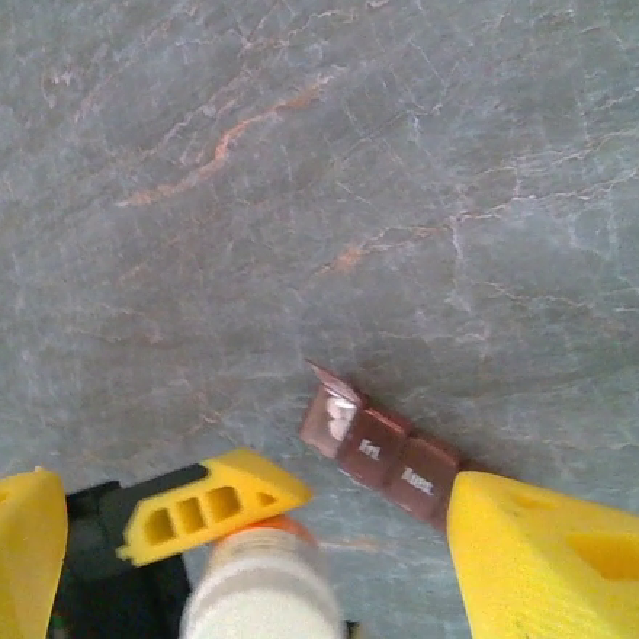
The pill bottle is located 6 cm from the end effector's fingertips.
